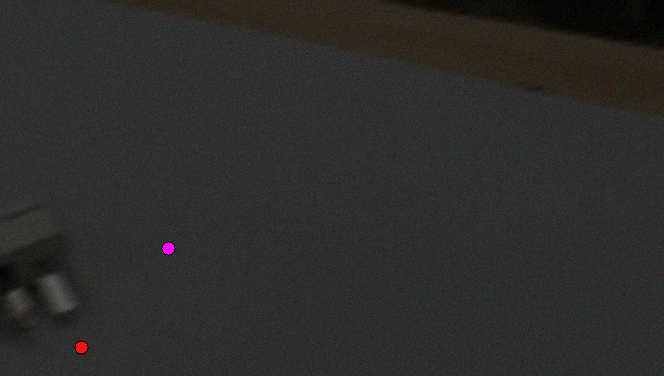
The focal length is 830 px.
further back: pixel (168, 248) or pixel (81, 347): pixel (168, 248)
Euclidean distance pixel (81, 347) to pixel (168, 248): 53 millimeters
